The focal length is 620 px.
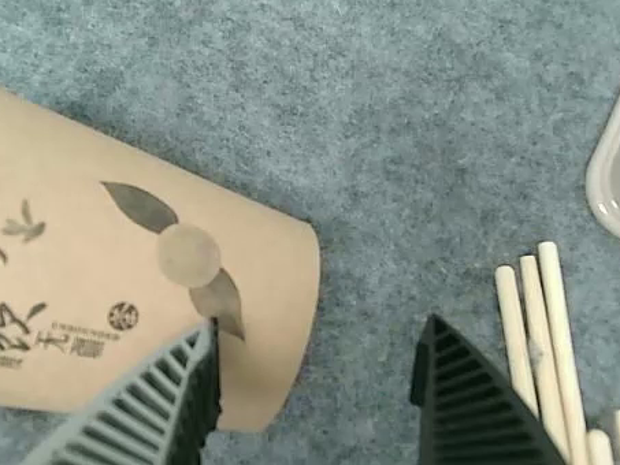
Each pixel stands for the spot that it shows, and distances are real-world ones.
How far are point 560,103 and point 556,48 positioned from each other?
2.1 centimetres

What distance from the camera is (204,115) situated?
20.0cm

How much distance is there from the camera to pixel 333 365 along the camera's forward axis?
0.18 metres

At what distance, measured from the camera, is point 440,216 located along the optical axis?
20.4 cm

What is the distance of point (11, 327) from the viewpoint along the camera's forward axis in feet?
0.39

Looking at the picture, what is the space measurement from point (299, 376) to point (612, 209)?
0.12 metres

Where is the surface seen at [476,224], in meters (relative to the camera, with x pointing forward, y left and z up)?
(0.206, -0.055, 0.002)

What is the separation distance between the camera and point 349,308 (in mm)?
191

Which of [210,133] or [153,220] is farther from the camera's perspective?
[210,133]

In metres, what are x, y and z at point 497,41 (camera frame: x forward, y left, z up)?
(0.226, -0.067, 0.068)

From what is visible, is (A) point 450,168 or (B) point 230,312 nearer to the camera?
(B) point 230,312

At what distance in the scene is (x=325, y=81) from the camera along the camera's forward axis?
0.689 ft

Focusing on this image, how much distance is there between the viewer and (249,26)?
8.30 inches

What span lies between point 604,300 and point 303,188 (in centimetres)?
10.6

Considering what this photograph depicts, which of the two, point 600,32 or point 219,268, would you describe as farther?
point 600,32

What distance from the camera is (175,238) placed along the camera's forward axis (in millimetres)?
135

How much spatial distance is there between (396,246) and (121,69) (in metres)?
0.10

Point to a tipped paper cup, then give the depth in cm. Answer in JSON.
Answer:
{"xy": [84, 271], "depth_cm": 12.4}
